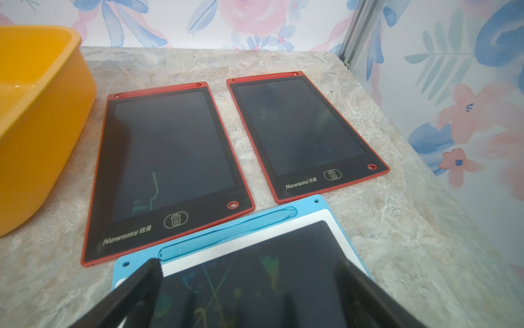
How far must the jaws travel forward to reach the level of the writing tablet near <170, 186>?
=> 9.3 cm more.
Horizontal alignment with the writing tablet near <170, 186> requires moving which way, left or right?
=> Going by the photo, left.
